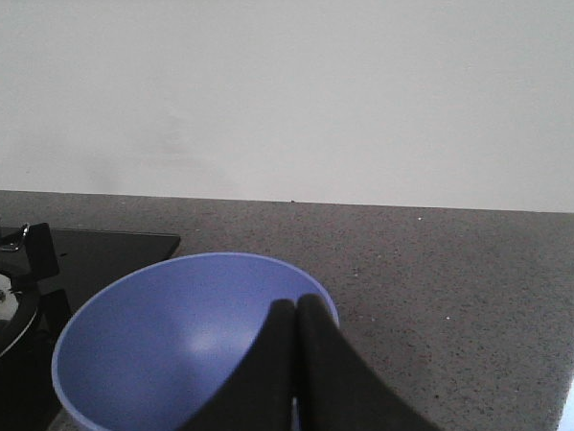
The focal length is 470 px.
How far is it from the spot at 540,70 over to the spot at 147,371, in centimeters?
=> 46.3 cm.
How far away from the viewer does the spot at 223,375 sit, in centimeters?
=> 31.1 cm.
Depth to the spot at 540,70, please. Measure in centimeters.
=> 47.9 cm.
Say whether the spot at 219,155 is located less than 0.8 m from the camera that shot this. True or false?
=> True.
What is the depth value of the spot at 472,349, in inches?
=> 13.3 in.
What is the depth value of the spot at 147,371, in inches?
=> 12.1 in.
